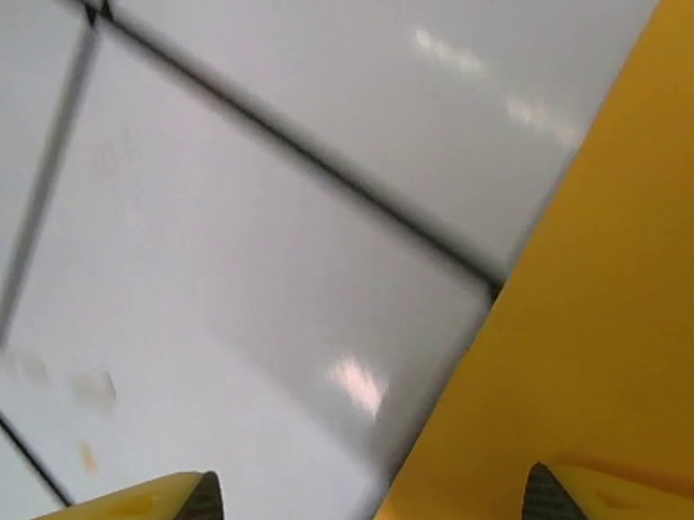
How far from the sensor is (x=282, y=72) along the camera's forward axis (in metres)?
0.112

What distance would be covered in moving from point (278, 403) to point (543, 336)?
0.049 meters

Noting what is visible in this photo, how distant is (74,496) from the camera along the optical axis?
0.153m

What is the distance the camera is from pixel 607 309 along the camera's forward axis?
0.285ft

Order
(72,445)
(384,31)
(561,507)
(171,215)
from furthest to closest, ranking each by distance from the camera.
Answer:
1. (72,445)
2. (171,215)
3. (384,31)
4. (561,507)

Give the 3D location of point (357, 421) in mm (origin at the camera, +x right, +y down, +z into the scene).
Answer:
(2, 26, 110)

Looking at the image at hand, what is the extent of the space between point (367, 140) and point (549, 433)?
51 mm

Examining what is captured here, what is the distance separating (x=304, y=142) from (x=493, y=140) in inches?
1.28

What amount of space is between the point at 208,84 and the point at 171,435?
0.068 meters

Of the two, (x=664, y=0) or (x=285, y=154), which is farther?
(x=285, y=154)

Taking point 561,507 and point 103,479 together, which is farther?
point 103,479

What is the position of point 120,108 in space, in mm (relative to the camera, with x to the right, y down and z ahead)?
(-45, -30, 134)

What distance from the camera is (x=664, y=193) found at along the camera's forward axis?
8.2 cm

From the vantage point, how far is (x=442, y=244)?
9.9cm

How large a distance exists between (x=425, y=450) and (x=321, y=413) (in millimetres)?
20

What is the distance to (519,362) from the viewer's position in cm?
9.4

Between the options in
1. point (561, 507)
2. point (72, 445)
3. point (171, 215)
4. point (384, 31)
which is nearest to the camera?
point (561, 507)

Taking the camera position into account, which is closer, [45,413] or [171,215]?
[171,215]

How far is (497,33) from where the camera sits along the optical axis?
92 mm

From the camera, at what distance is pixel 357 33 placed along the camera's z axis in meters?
0.103

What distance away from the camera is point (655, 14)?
0.081 metres

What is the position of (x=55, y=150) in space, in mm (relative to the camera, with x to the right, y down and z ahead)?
(-63, -24, 146)

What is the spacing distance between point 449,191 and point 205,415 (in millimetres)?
65
